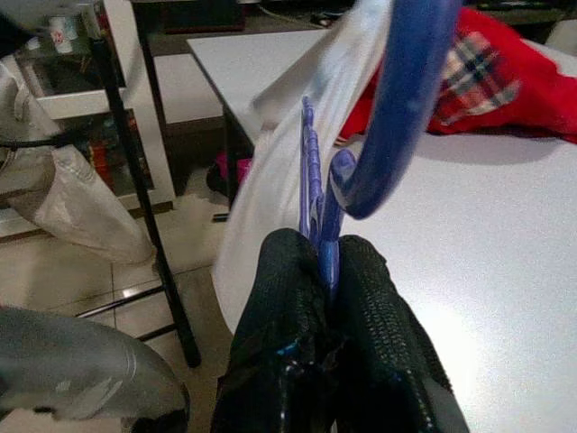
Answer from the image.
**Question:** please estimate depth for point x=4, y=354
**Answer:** Maybe 13.4 inches.

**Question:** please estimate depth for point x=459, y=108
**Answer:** Maybe 15.2 inches.

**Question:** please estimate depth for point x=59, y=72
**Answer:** Maybe 35.3 inches.

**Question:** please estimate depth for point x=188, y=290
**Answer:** Maybe 41.1 inches.

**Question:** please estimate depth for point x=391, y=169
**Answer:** Maybe 2.0 inches.

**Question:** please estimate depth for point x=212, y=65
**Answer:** Maybe 23.6 inches.

